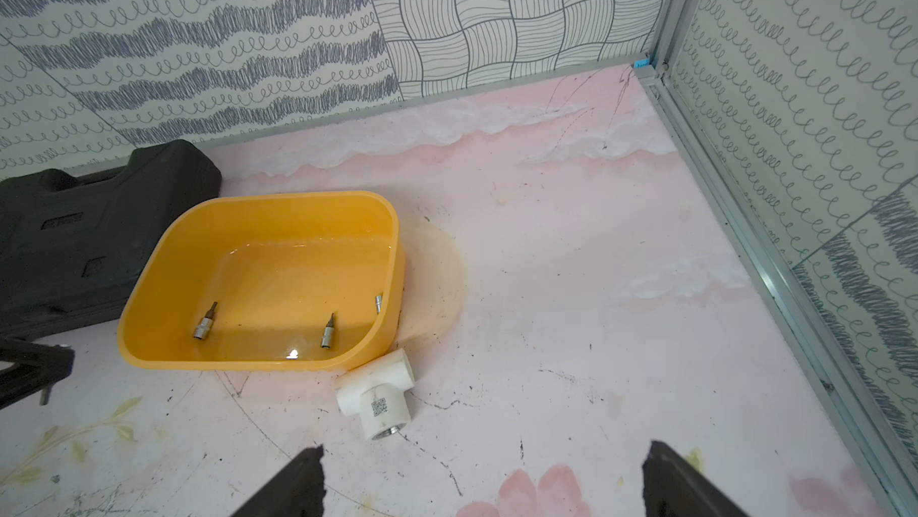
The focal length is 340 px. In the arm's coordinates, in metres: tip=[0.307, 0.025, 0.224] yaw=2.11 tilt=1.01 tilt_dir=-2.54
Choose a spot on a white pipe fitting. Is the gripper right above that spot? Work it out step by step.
White pipe fitting: at (371, 388)
Where the gripper would land: (504, 478)
Error right in the picture ~ -0.106 m
Error up in the picture ~ 0.058 m
Picture right, in the arm's axes = (cos(yaw), sin(yaw)) = (cos(2.11), sin(2.11)) = (-0.513, 0.858)
Picture up, in the arm's axes = (-sin(yaw), cos(yaw)) = (-0.858, -0.513)
Move = error right * picture right + error up * picture up = -0.106 * (-0.513, 0.858) + 0.058 * (-0.858, -0.513) = (0.005, -0.121) m
New position = tip + move = (0.307, 0.025) + (0.005, -0.121) = (0.312, -0.096) m
Distance to move = sqrt(0.005**2 + (-0.121)**2) = 0.121 m
Lined up (within 0.02 m)? 0.121 >= 0.02, so no
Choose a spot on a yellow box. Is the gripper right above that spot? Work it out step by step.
Yellow box: at (290, 257)
Where the gripper would land: (504, 478)
Error right in the picture ~ -0.237 m
Error up in the picture ~ 0.199 m
Picture right, in the arm's axes = (cos(yaw), sin(yaw)) = (cos(2.11), sin(2.11)) = (-0.513, 0.858)
Picture up, in the arm's axes = (-sin(yaw), cos(yaw)) = (-0.858, -0.513)
Move = error right * picture right + error up * picture up = -0.237 * (-0.513, 0.858) + 0.199 * (-0.858, -0.513) = (-0.049, -0.305) m
New position = tip + move = (0.307, 0.025) + (-0.049, -0.305) = (0.258, -0.280) m
Distance to move = sqrt((-0.049)**2 + (-0.305)**2) = 0.309 m
Lined up (within 0.02 m)? 0.309 >= 0.02, so no
